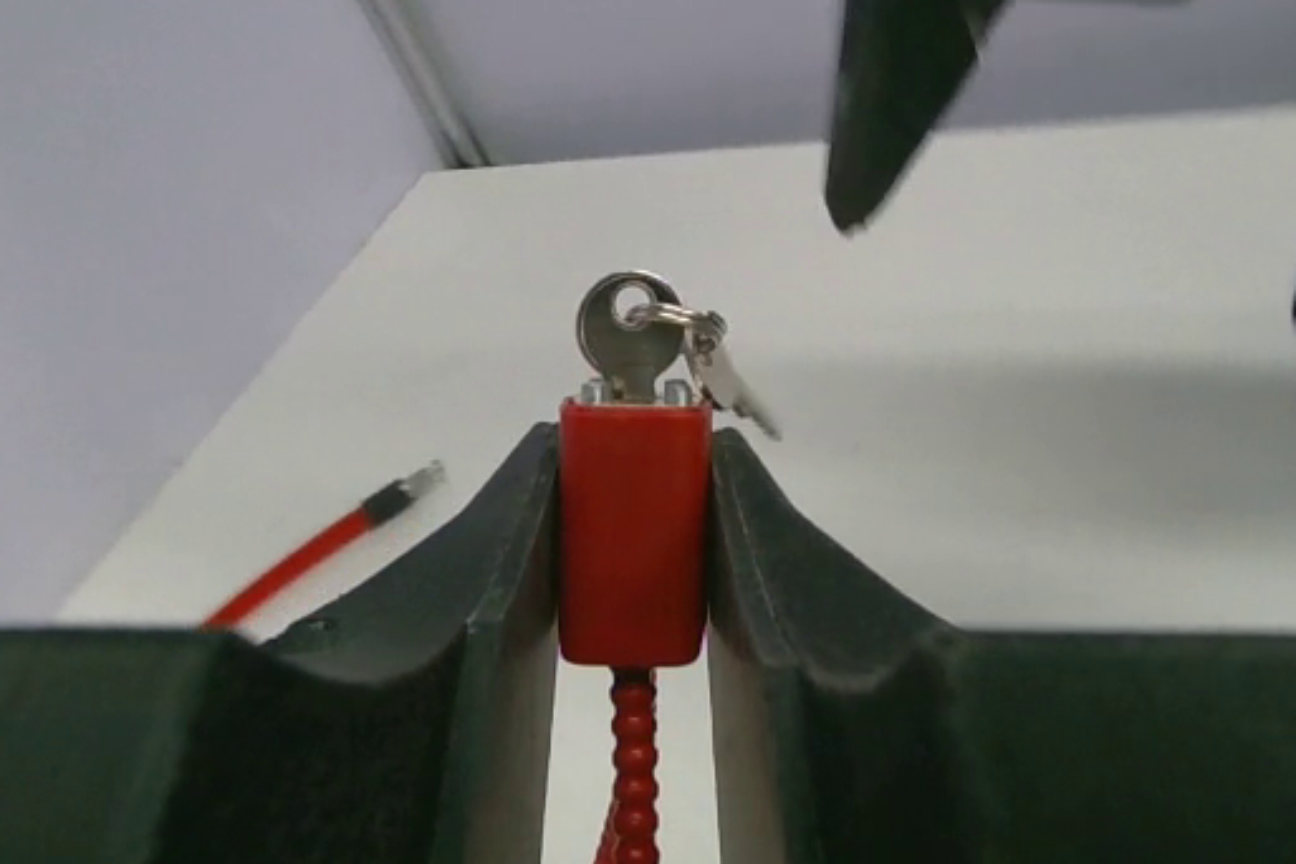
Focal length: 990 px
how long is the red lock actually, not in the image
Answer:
30 mm.
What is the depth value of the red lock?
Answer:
113 mm.
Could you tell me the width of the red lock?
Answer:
16 mm.
